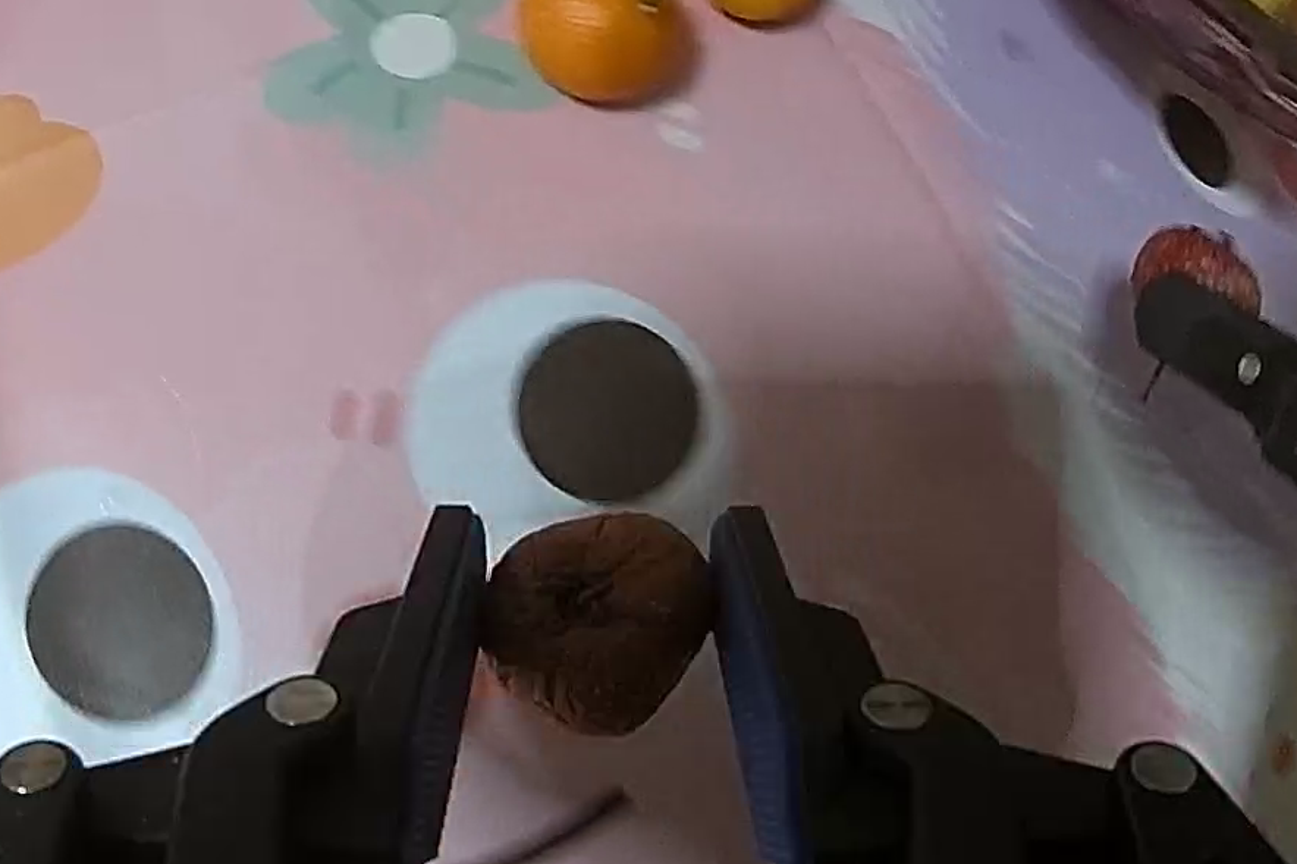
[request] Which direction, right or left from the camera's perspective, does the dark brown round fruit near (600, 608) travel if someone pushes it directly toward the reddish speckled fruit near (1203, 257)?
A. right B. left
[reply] A.
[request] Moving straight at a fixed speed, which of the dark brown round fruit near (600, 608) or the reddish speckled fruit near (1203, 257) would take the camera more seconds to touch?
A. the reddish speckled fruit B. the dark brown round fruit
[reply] A.
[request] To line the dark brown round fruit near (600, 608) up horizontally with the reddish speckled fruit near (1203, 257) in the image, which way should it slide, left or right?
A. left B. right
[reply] B.
